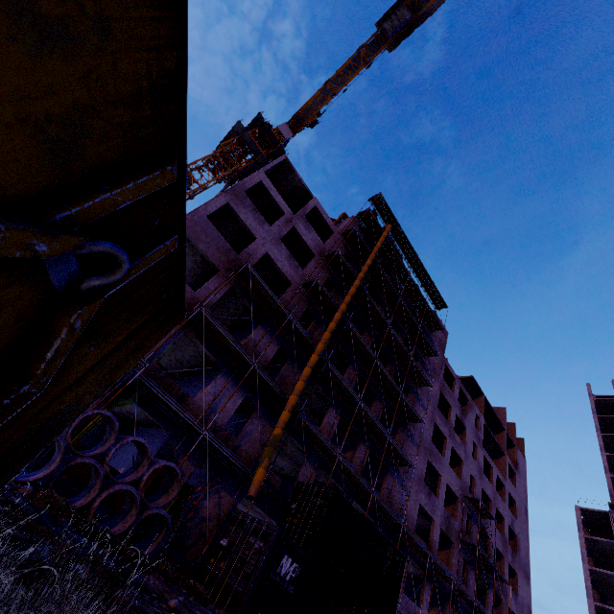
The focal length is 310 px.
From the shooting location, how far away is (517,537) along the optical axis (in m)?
38.6

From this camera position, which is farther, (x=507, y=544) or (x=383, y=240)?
(x=507, y=544)

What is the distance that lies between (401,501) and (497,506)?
21.4 m

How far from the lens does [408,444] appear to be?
88.6 ft

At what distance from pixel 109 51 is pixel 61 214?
0.41 m

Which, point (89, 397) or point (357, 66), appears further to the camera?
point (357, 66)

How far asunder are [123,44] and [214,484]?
56.8 ft

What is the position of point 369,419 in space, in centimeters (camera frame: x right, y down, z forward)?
(457, 820, 2233)

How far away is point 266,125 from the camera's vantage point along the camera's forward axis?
39.8m

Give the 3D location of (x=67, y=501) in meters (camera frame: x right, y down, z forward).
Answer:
(-6.04, 4.90, 7.75)

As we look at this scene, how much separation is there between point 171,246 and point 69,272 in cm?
42

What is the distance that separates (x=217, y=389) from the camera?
634 inches

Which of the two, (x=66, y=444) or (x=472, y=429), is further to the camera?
(x=472, y=429)

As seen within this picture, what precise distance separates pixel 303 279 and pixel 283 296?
105 inches

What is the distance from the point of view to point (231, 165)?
40.6 metres

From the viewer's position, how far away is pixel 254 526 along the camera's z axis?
435 inches

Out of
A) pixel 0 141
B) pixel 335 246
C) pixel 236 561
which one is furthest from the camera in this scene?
pixel 335 246

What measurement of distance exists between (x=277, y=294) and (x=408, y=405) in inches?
567

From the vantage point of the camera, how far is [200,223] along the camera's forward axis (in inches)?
704

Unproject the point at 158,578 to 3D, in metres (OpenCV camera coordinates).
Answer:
(-3.76, 6.91, 7.80)

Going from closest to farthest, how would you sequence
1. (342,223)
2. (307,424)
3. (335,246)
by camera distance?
(307,424) → (335,246) → (342,223)

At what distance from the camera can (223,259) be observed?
18.4 meters

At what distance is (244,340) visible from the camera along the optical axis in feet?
65.7
